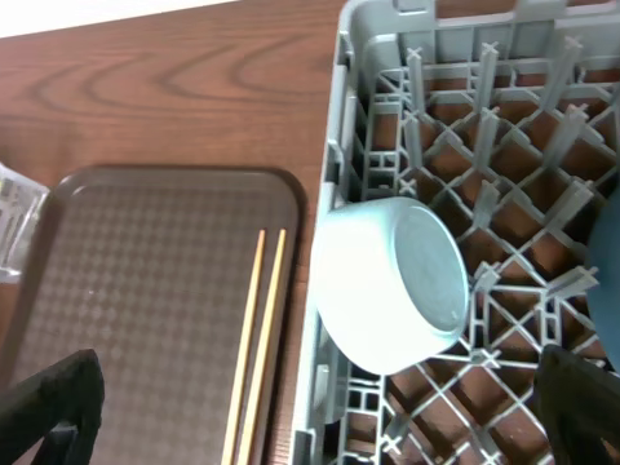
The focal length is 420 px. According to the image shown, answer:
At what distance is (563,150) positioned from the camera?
301 millimetres

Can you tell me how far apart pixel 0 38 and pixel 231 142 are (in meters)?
0.437

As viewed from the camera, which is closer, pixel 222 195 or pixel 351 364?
pixel 351 364

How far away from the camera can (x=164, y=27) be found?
52.0 cm

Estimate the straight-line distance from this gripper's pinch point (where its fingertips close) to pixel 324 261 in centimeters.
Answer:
15.7

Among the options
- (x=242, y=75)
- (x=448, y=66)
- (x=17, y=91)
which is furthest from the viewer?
(x=17, y=91)

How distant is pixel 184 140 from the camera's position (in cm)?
46.1

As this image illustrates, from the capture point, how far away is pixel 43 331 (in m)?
0.441

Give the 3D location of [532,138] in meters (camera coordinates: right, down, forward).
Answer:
(0.188, -0.079, 0.346)

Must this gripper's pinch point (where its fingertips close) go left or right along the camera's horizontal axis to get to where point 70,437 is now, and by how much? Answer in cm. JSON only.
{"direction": "left", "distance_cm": 4.9}

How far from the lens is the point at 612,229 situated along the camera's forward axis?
0.246 metres

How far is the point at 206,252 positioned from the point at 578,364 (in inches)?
14.45

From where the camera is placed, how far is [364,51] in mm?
360

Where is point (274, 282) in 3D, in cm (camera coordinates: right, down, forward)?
(-3.1, 4.5, 37.8)

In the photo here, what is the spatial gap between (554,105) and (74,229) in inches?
19.23

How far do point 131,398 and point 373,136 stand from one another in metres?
0.332

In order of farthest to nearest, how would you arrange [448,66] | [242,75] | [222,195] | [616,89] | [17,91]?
[17,91], [242,75], [222,195], [448,66], [616,89]

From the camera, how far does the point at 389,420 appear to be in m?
0.316

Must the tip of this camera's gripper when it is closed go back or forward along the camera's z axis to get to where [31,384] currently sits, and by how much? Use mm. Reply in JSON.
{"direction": "back", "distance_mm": 20}

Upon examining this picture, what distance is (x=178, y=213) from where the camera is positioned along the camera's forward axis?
43.4 centimetres

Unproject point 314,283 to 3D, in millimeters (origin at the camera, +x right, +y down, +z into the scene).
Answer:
(3, 32, 265)

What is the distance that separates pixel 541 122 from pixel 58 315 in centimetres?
50.0

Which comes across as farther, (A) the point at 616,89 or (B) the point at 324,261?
(A) the point at 616,89

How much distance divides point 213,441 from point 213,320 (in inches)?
3.99

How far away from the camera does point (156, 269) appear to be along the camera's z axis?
42.3 cm

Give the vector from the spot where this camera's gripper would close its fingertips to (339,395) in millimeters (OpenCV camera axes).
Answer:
(19, 85, 211)

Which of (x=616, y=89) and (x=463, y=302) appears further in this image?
(x=616, y=89)
